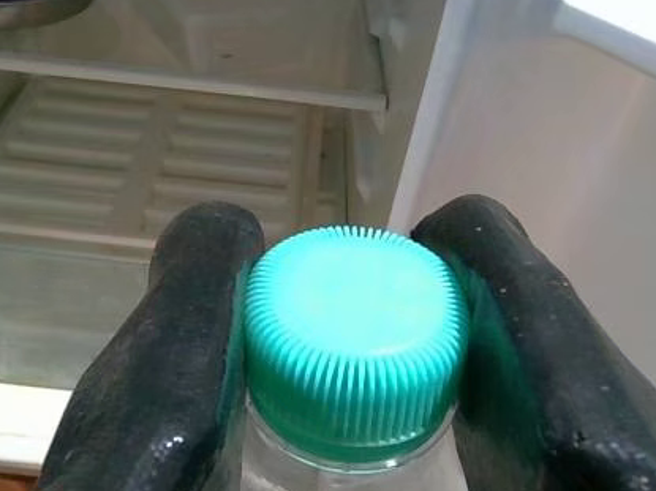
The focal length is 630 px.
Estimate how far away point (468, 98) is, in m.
0.195
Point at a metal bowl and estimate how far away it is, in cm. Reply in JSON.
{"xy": [40, 11], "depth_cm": 46.4}
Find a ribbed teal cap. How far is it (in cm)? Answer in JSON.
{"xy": [356, 311], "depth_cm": 7.6}
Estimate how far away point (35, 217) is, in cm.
54.2
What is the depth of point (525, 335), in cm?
6.6
